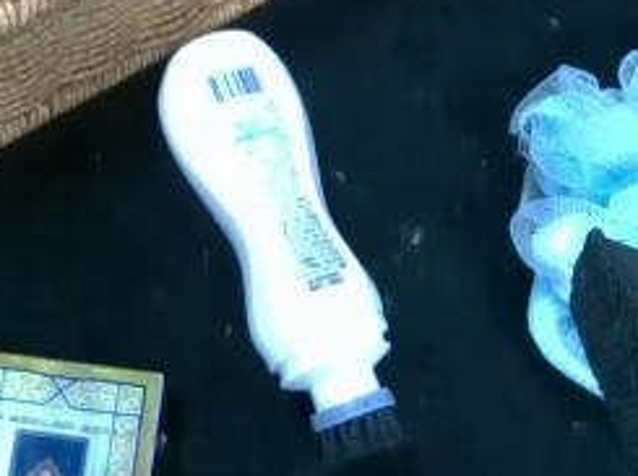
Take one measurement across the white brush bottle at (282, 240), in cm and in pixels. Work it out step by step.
Actual size ≈ 14.7 cm
Edges: (201, 37), (367, 453)
Size in pixels = √((367 - 201)² + (453 - 37)²) = 448 px
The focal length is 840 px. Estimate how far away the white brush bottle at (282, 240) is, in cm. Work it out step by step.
Depth = focal length · actual size / size in pixels = 840 · 14.7 / 448 = 27.6 cm
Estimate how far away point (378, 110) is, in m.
0.322
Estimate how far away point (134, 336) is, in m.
0.285
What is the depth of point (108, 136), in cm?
30.8
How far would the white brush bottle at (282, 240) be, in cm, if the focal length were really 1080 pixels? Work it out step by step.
Depth = focal length · actual size / size in pixels = 1080 · 14.7 / 448 = 35.4 cm
